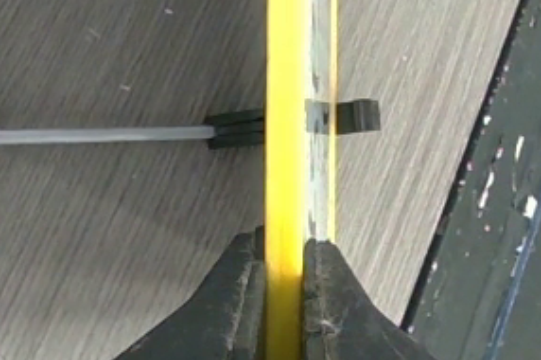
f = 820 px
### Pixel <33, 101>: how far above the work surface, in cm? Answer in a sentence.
Relative to the work surface, the height of pixel <33, 101> is 0.0 cm.

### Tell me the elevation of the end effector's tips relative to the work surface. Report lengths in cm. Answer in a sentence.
The fingertips are 15.9 cm off the work surface.

